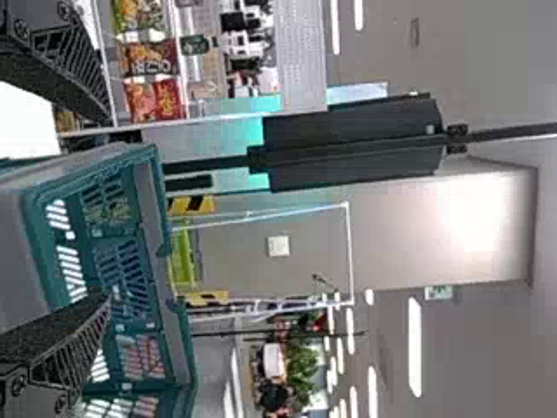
Question: Depth of the surface at (167,244) from the viewer?
Answer: 58 centimetres

Question: The surface at (385,175): more than 270 centimetres from the lens or not?
Answer: no

Question: Check which of the surface at (206,216) and the surface at (18,94) is farther from the camera.
Answer: the surface at (206,216)

Question: How far is the surface at (338,253) from where the picture was taken?
Answer: 237 centimetres

Question: Camera-to-surface at (11,176) range?
Answer: 31 centimetres

Question: Estimate how far from the lens the surface at (427,317) is.
Answer: 397 centimetres

Question: Tell me how far it is between the surface at (427,317) and the surface at (167,244).
Answer: 394 centimetres

